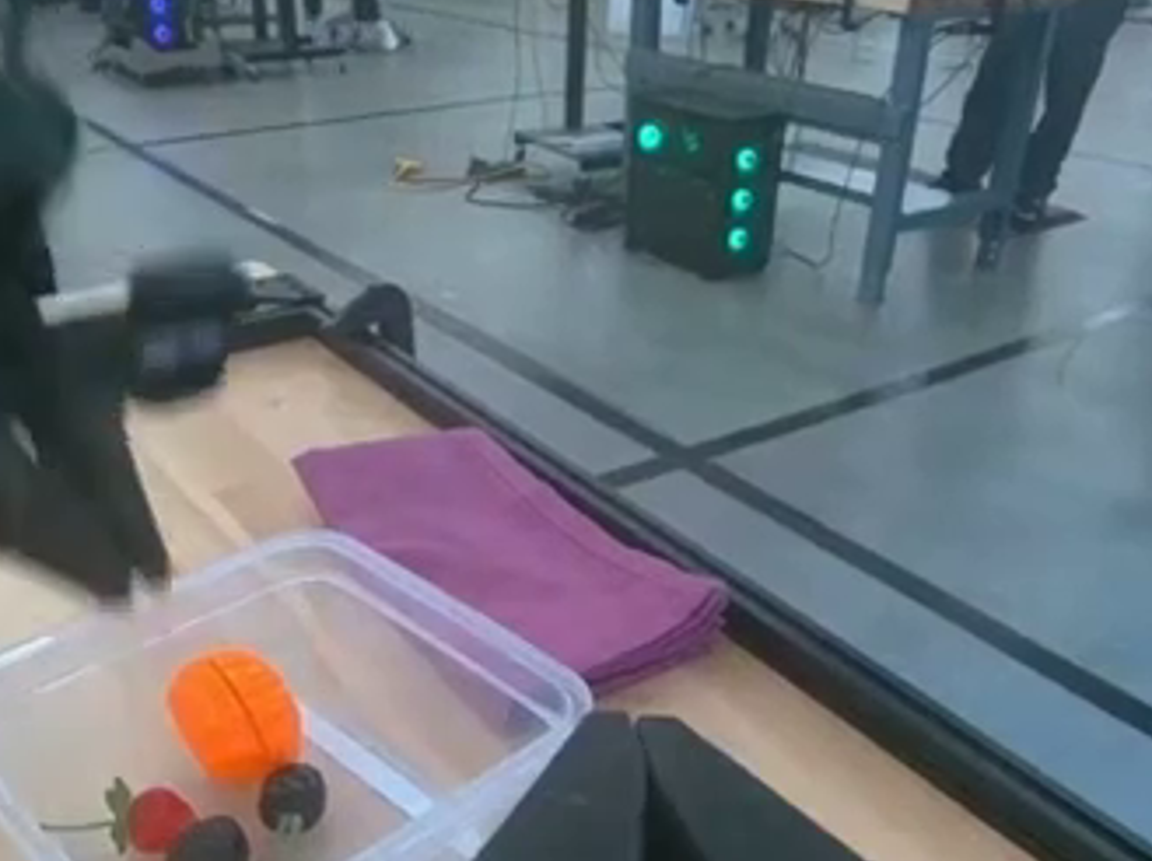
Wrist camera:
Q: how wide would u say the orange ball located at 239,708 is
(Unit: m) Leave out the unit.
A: 0.041
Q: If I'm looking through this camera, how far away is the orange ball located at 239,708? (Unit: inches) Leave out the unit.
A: 16.2
